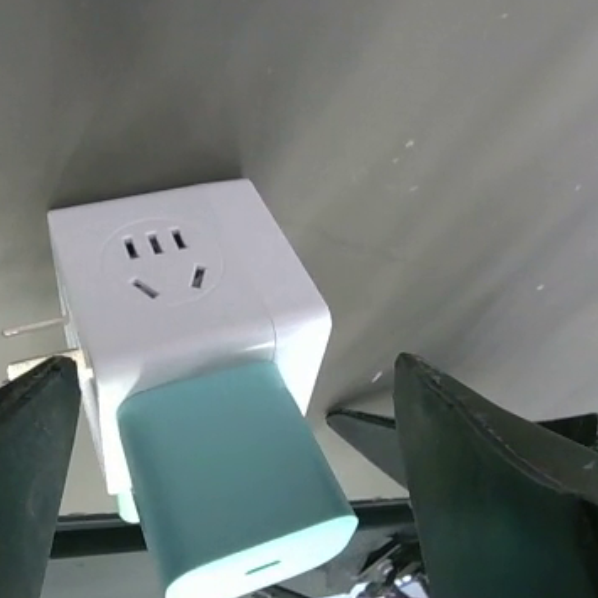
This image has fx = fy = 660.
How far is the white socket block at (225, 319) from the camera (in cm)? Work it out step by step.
Actual size ≈ 5.7 cm
Endpoints: (83, 354), (321, 297)
Apparent size = √((321 − 83)² + (354 − 297)²) = 245 px
Distance from the camera = focal length × actual size / apparent size = 660 × 5.7 / 245 = 15.4 cm
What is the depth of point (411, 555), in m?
0.55
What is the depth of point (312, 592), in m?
0.54
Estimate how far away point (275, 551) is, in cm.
13.1
